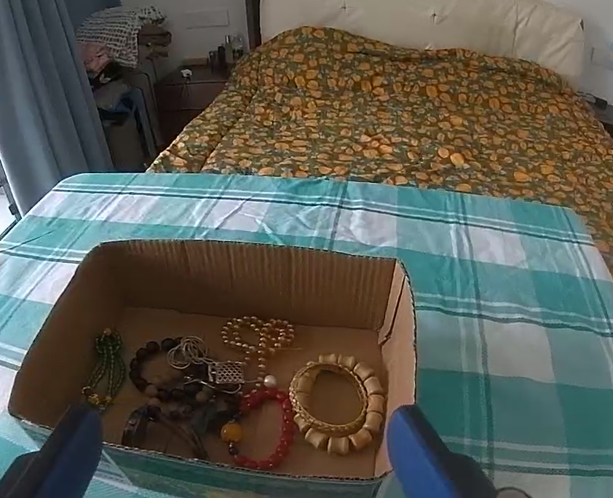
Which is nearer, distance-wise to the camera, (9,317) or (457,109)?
(9,317)

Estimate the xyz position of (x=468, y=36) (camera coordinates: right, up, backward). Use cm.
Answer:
(81.5, 103.6, -191.0)

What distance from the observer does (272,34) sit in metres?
2.095

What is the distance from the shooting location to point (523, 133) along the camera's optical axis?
5.202 feet

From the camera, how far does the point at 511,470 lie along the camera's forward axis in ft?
1.028

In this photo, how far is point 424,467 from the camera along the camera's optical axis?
0.338 ft

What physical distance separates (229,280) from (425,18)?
198.8cm

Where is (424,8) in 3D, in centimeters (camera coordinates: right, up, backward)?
(59.7, 115.3, -188.3)

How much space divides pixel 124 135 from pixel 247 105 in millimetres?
784

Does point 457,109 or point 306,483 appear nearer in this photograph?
point 306,483

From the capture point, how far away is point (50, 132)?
5.204 ft

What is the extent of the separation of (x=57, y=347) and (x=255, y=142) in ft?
4.009

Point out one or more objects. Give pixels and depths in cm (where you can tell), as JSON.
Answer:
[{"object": "open cardboard box", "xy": [250, 277], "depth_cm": 41.4}, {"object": "red bead bracelet", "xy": [271, 429]}, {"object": "cream chunky bangle", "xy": [341, 401]}]

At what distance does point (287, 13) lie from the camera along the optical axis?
2.028 metres

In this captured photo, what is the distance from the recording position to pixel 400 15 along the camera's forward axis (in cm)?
191.9

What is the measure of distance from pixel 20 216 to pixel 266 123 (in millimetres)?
1245

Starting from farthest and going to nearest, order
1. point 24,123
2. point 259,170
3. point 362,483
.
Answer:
point 24,123, point 259,170, point 362,483

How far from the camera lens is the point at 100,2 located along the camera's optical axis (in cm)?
211.4
